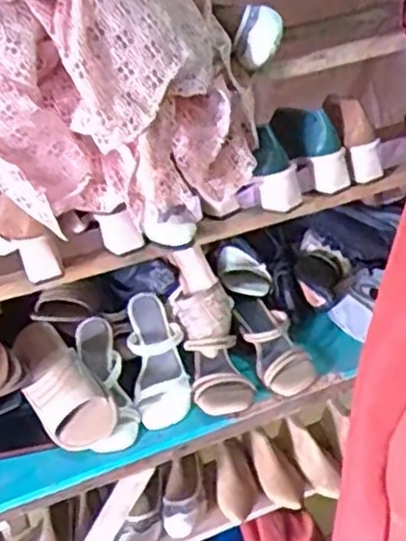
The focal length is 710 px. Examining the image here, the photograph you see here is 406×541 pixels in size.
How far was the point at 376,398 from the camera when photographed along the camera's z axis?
42.12 inches

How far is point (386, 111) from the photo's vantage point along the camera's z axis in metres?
1.58

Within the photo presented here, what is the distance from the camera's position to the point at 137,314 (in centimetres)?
114.6

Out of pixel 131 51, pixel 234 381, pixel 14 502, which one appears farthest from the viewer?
pixel 234 381

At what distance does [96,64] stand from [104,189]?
175 mm

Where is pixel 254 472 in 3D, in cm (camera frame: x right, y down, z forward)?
(10.0, 39.2, 137.4)

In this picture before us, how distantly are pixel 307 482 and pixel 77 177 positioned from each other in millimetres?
845

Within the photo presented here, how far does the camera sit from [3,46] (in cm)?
78.3

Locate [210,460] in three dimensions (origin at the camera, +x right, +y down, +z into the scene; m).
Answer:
(0.015, 0.392, 1.463)

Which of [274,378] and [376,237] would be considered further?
[376,237]

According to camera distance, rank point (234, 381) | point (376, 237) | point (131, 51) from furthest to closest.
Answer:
point (376, 237) → point (234, 381) → point (131, 51)

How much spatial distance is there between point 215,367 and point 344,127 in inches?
16.49

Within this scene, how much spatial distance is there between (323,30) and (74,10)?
542 mm

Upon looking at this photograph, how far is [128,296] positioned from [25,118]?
0.46 m

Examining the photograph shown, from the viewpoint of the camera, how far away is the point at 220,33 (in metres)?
0.91

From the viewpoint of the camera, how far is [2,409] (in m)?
1.07

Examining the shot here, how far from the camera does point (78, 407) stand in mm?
1022

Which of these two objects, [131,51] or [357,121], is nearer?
[131,51]

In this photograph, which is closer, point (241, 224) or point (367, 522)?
point (241, 224)

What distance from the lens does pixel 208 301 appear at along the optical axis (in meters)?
1.10

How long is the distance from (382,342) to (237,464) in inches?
21.77

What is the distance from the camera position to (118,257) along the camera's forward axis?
39.47 inches

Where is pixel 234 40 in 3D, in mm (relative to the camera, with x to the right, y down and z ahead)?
(40, -293, 912)
